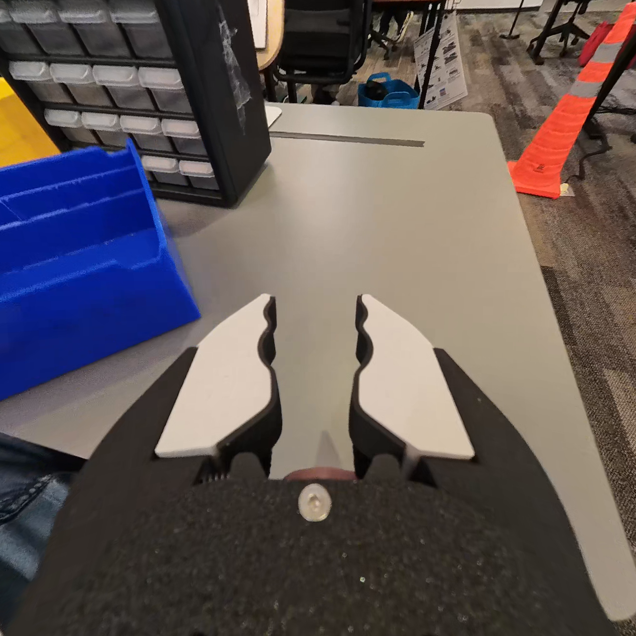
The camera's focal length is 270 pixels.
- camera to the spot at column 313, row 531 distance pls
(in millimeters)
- 46 mm
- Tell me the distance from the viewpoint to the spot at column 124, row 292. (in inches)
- 8.1 in
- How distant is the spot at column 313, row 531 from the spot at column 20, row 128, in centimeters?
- 67.3 cm
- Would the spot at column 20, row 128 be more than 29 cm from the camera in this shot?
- Yes
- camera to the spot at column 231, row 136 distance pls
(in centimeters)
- 34.4 cm
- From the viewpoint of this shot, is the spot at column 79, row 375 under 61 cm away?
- Yes
